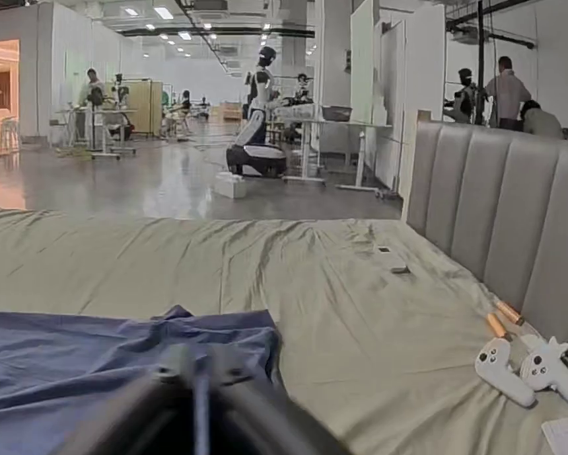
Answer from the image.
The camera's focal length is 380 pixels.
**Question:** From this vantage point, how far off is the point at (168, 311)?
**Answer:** approximately 608 millimeters

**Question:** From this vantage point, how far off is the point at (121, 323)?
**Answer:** approximately 576 millimeters

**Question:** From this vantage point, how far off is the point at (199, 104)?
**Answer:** approximately 6993 millimeters

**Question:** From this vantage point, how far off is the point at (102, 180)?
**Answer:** approximately 3889 millimeters

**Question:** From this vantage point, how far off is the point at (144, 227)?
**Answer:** approximately 1065 millimeters

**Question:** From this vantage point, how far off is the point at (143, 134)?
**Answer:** approximately 6911 millimeters

